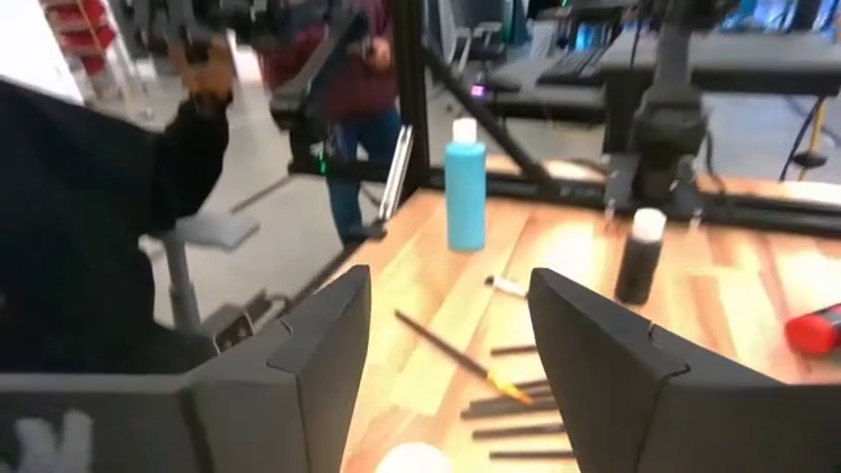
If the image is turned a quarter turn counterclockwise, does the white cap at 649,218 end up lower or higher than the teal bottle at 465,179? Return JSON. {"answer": "higher"}
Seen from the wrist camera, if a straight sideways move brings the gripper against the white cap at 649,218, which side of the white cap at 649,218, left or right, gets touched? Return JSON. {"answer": "left"}
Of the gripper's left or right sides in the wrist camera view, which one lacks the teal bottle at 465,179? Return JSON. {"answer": "left"}
